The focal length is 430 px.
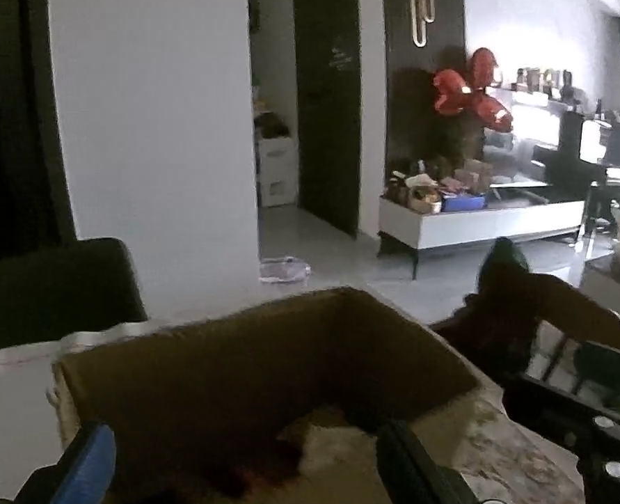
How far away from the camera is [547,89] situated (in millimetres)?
2857

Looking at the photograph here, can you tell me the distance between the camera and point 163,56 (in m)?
1.112

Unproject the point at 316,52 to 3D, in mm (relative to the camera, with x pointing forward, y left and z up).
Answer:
(3004, -96, 1513)

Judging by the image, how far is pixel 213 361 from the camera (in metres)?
0.291

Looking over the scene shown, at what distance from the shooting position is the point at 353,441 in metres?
0.290

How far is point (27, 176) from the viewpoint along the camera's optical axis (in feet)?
3.697

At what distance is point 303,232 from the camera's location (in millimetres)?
3105

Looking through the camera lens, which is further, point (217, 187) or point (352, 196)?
point (352, 196)

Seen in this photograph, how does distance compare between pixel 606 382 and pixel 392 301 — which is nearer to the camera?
pixel 606 382

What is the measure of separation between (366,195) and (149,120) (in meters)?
1.812

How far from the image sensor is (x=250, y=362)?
12.13 inches

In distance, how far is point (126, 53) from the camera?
41.60 inches

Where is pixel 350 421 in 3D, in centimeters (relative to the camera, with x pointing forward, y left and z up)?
(36.3, -3.9, -15.0)

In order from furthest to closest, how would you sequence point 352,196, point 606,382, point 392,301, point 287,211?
point 287,211 > point 352,196 > point 392,301 > point 606,382

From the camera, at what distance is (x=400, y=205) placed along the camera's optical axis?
2375 mm

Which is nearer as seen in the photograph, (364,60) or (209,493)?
(209,493)

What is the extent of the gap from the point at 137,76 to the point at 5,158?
20.03 inches

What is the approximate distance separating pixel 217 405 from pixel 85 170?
105.4cm

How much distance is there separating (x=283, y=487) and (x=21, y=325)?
523mm

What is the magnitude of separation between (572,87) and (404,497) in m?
4.051

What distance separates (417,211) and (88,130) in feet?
5.552

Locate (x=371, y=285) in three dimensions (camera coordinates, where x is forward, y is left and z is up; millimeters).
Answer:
(2335, -341, -176)

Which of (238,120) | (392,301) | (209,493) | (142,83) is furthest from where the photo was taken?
(392,301)
